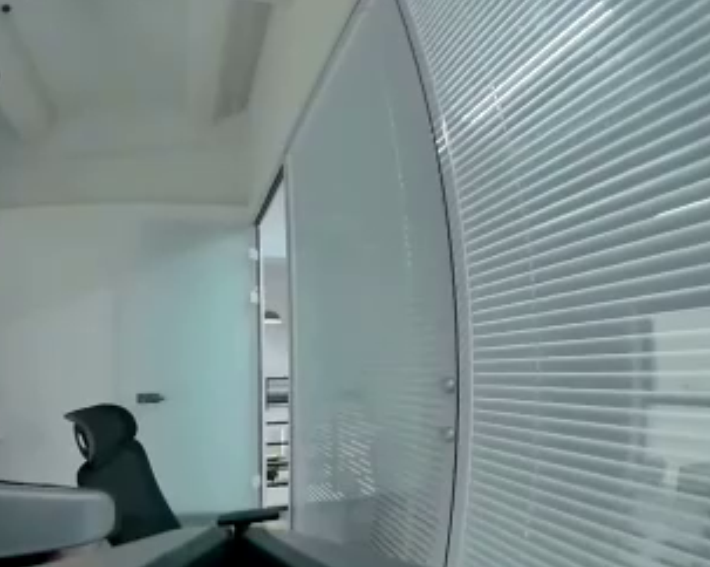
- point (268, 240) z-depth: 273 cm
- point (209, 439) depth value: 214 cm
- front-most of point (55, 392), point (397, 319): point (397, 319)
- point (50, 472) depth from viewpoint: 156 cm
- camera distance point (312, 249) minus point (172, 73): -89 cm
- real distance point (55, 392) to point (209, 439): 117 cm
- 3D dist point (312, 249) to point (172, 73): 213 cm
